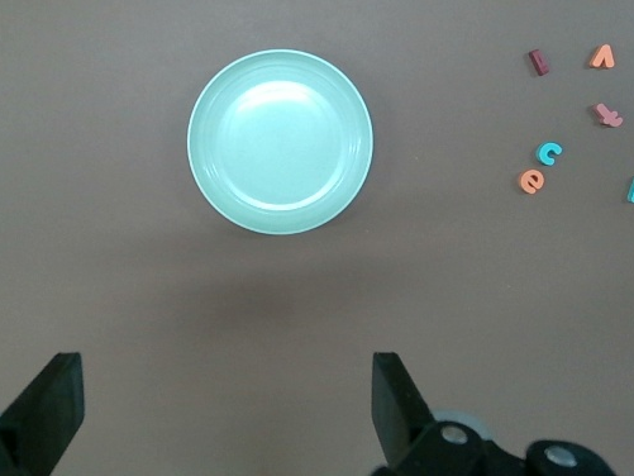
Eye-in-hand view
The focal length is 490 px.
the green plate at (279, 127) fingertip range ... 39 centimetres
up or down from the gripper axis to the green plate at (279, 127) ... up
